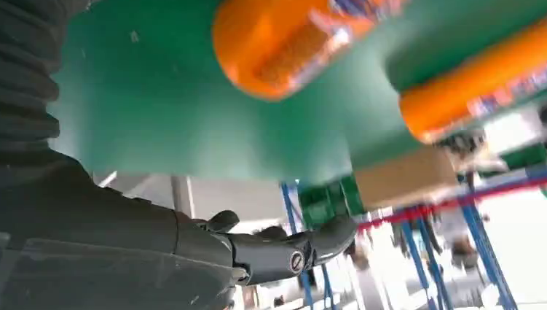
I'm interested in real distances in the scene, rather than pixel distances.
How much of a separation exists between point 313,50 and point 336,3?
3.6cm

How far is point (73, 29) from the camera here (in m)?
0.23

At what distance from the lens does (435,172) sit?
0.76m

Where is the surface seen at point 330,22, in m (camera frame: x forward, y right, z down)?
(0.201, 0.036, -0.085)

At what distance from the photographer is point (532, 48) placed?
1.123 ft

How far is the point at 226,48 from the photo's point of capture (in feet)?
0.76

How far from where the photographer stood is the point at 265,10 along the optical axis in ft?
0.67

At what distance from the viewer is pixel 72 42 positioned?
0.811 feet

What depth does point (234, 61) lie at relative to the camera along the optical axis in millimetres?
234

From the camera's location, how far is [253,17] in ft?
0.69

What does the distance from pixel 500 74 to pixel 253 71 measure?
0.31 meters

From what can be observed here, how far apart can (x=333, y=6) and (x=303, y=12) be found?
0.063 feet

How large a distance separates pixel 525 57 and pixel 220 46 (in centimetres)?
33.9

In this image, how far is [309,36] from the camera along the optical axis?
0.21 m

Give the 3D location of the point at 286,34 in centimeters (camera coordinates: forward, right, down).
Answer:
(21.1, 0.9, -8.0)

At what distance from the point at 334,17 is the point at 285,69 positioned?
0.05 meters

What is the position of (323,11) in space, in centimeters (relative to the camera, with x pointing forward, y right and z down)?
(19.5, 3.1, -8.9)
